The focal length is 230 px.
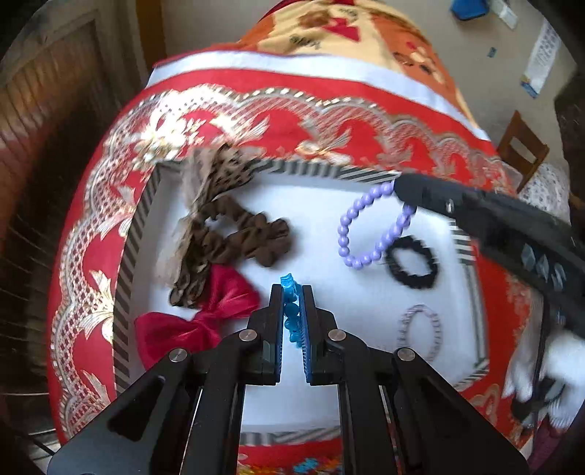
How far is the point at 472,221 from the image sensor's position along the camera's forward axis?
2.72 inches

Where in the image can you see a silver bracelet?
(420, 332)

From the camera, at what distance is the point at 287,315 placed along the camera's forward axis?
0.13m

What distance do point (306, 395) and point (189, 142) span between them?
0.29 m

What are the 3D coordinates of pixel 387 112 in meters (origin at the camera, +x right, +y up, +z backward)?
(0.146, 0.190, -0.276)

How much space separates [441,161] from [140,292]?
0.44 m

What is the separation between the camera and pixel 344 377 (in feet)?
0.20

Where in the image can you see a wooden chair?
[522,150]

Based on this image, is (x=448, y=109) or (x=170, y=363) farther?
(x=448, y=109)

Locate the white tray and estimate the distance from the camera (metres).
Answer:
(131, 240), 0.148 metres

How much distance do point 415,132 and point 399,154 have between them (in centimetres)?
6.5

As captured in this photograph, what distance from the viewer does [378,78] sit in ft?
0.90

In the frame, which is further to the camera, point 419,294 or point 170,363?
point 419,294

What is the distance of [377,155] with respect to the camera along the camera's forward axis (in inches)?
10.79

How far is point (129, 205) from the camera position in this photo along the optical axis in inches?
7.69

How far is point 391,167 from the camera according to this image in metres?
0.27

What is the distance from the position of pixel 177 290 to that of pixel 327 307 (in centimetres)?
12.1

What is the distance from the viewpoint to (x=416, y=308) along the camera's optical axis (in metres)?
0.19

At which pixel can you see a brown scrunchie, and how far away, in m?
[252, 238], 0.175 m

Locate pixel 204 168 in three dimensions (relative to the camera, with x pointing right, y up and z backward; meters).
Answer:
(-0.069, 0.058, -0.168)

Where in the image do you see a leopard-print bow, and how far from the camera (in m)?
(216, 183), 0.180 m

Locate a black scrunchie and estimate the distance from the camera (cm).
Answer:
(413, 263), 21.0 cm

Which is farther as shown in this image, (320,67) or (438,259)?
(320,67)
